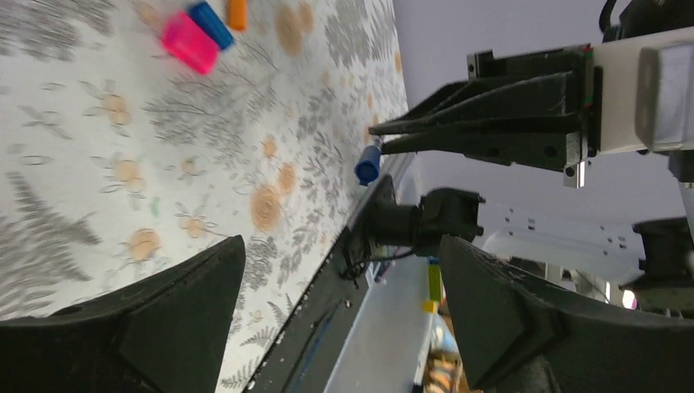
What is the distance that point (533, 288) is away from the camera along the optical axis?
8.7 cm

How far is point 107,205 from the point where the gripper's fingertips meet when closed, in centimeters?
13.3

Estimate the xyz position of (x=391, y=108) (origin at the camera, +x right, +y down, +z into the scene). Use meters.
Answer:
(0.076, -0.164, 0.628)

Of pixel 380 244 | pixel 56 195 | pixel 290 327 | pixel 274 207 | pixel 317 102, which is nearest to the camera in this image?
pixel 56 195

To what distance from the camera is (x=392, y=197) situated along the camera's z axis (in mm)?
600

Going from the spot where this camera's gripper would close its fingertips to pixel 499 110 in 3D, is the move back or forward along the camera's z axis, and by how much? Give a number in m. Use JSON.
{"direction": "forward", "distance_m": 0.057}

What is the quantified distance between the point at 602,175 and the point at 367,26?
0.533 meters

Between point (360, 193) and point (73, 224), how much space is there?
0.365 metres

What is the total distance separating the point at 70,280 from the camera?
0.171 meters

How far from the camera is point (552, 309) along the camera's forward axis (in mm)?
70

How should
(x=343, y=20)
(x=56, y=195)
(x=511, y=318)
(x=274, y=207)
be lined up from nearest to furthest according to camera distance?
(x=511, y=318), (x=56, y=195), (x=274, y=207), (x=343, y=20)

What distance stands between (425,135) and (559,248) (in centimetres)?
29.3

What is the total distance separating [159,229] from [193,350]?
0.144 meters

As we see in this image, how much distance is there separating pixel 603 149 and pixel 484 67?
0.098 m

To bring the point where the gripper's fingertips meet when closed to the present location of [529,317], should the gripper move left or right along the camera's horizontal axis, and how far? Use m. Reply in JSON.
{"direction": "right", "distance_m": 0.041}

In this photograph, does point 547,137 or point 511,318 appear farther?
point 547,137

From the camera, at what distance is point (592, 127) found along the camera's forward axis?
194 millimetres

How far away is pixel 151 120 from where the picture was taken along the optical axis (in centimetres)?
20.9

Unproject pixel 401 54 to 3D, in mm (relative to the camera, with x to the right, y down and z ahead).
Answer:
(103, -286, 687)

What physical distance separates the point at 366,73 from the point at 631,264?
0.412 meters

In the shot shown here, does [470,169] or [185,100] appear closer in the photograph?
[185,100]

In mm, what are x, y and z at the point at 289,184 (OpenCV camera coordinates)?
(-57, -15, 340)

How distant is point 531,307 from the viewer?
2.94 inches

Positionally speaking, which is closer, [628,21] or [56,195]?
[56,195]

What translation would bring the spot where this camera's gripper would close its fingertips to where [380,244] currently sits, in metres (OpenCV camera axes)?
(0.050, 0.047, 0.376)

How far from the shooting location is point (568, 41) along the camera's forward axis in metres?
0.591

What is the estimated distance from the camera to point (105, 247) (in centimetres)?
18.6
